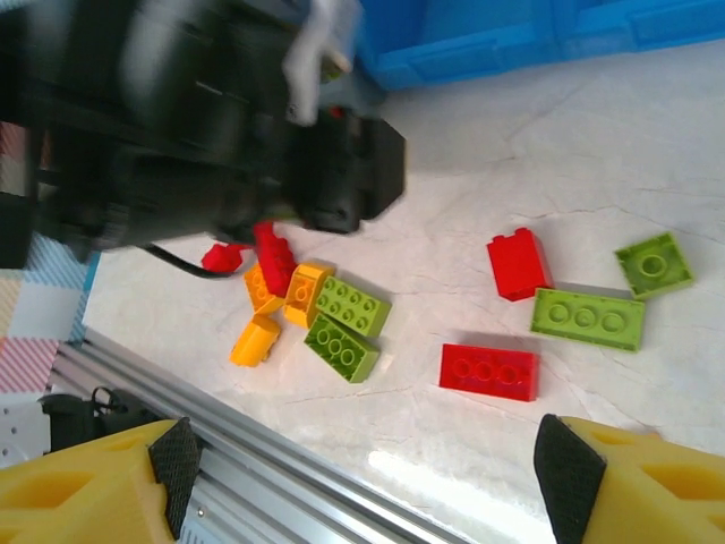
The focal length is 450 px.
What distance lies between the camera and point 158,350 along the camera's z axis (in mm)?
566

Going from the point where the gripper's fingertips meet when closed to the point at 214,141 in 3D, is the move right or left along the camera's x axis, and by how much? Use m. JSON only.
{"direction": "left", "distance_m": 0.048}

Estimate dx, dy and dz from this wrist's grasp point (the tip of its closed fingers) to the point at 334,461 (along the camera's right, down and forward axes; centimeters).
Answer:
(-2.1, 12.8, 29.3)

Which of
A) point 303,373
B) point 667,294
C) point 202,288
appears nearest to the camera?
point 667,294

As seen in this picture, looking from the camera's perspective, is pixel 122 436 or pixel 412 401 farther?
pixel 412 401

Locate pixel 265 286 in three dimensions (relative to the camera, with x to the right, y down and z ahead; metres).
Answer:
(-0.091, 0.012, 0.442)

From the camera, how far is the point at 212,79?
131 millimetres

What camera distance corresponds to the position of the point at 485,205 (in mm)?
350

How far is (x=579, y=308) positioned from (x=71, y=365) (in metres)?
0.725

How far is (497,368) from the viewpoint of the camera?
30.1cm

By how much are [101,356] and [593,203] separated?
66.4 centimetres

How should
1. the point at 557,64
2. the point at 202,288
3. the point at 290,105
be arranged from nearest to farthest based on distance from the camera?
the point at 290,105 < the point at 557,64 < the point at 202,288

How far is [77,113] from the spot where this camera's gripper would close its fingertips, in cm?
12.2

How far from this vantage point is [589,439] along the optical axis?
0.251 ft

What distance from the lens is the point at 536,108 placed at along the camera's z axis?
13.40 inches

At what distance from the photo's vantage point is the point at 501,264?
0.303 m

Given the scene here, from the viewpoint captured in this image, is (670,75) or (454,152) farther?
(454,152)

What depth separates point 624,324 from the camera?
0.893ft

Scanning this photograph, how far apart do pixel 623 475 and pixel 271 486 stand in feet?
1.358

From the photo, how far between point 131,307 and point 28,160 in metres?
0.534

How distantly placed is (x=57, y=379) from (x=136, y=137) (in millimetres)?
735

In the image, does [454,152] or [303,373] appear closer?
[454,152]

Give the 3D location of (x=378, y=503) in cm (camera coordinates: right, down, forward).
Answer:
(1.7, 18.4, 35.5)

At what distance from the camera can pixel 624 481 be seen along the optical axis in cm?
6.4

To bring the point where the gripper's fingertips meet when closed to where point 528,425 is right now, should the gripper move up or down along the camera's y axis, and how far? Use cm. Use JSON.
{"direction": "down", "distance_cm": 6.9}

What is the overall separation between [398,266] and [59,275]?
2.016ft

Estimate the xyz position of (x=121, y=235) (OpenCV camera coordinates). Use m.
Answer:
(-0.088, -0.014, 0.166)
